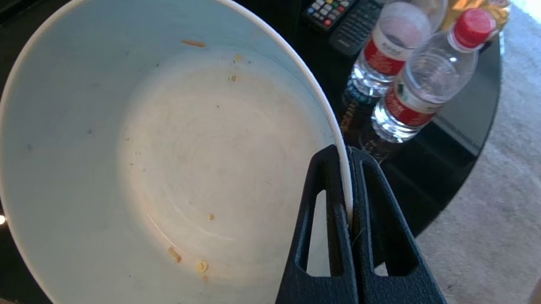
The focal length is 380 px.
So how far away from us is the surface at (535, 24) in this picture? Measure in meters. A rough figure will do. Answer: 1.15 meters
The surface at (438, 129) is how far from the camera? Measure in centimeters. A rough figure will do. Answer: 52 centimeters
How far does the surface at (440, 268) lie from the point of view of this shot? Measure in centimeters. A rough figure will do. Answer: 85 centimeters
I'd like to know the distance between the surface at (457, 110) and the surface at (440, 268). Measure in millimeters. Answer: 491 millimeters
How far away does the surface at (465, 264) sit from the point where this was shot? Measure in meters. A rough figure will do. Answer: 0.86 meters
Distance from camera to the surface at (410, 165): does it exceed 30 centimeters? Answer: Yes
